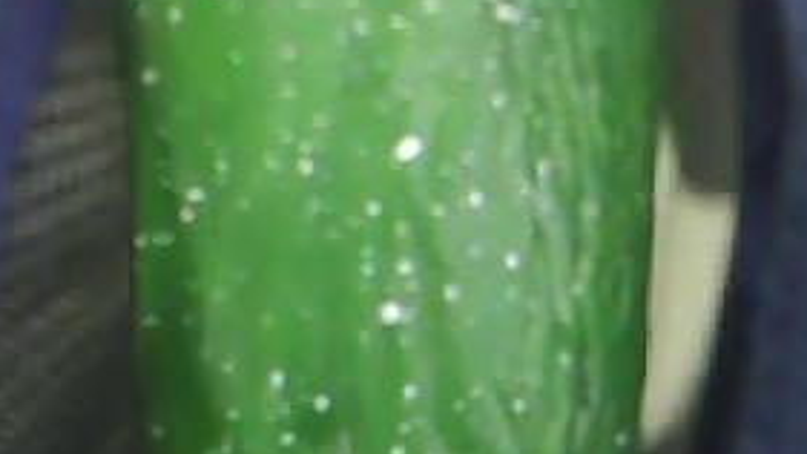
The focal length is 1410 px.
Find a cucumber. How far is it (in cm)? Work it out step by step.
Pixel: (377, 395)
Endpoints: (143, 424), (634, 418)
Apparent size = sqrt((634 - 143)^2 + (424 - 418)^2) = 491 px
Physical size ≈ 3.4 cm
Distance from the camera = focal length * physical size / apparent size = 1410 * 3.4 / 491 = 9.8 cm
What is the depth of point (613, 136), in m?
0.095
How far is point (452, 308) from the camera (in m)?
0.092
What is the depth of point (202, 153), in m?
0.093
